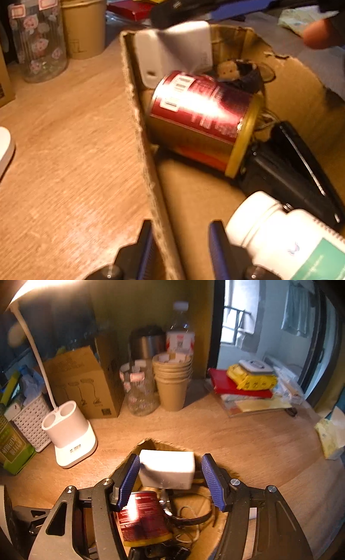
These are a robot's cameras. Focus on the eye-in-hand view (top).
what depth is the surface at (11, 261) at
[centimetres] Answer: The z-distance from the camera to the surface at (11, 261) is 10.1 centimetres.
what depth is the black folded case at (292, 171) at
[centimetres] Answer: The z-distance from the camera to the black folded case at (292, 171) is 11.8 centimetres.
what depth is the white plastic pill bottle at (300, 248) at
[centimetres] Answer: The z-distance from the camera to the white plastic pill bottle at (300, 248) is 7.7 centimetres.
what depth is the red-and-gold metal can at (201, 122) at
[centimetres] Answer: The z-distance from the camera to the red-and-gold metal can at (201, 122) is 12.6 centimetres.
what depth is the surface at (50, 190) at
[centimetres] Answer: The z-distance from the camera to the surface at (50, 190) is 14.1 centimetres.
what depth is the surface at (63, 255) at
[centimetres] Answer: The z-distance from the camera to the surface at (63, 255) is 11.0 centimetres.
